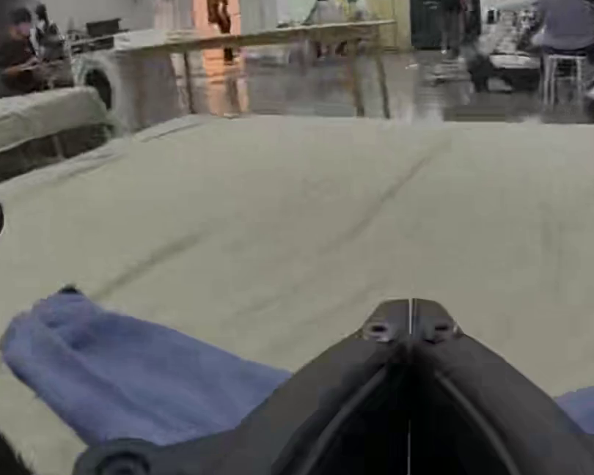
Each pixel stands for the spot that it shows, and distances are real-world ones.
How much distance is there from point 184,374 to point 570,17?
10.207ft

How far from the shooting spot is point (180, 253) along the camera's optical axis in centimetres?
59.5

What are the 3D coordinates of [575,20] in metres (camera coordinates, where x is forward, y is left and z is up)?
(2.142, -1.909, 1.460)

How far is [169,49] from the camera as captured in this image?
228.7 cm

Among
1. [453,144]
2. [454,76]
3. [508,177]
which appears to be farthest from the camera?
[454,76]

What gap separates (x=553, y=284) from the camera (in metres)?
0.40

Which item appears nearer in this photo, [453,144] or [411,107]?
[453,144]

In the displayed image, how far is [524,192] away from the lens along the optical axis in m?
0.61

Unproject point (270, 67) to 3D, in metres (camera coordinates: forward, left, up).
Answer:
(7.031, 0.568, 2.956)

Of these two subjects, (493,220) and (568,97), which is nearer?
(493,220)

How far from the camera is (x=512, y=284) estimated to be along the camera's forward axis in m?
0.42

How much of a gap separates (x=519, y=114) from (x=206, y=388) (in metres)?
3.08

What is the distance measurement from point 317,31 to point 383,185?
145.8cm

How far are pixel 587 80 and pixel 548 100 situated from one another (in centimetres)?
39.6

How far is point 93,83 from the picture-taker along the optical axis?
2.78 m

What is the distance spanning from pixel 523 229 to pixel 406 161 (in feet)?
1.18

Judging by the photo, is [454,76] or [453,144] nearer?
[453,144]

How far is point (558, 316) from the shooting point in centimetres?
35.9

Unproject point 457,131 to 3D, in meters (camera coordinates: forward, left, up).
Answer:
(0.981, -0.407, 0.265)

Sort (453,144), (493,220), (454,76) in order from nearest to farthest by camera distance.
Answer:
(493,220) → (453,144) → (454,76)

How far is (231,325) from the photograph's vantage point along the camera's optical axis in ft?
1.46

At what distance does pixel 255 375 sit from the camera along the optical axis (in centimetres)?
35.7

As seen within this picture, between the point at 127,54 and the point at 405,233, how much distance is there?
2548 mm
